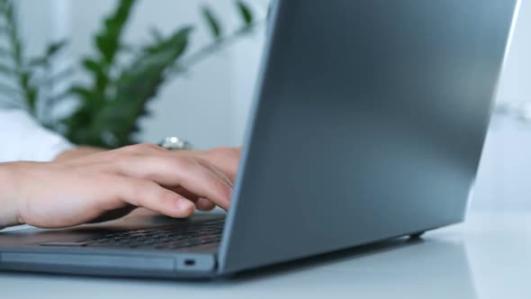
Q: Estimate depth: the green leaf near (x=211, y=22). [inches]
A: It's 78.4 inches away.
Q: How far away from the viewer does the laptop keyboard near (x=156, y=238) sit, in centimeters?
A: Estimated at 79.8 centimeters.
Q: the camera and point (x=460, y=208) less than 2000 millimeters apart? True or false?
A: true
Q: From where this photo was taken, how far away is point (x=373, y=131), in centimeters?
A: It's 76.5 centimeters away.
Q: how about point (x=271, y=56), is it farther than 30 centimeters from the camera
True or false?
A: true
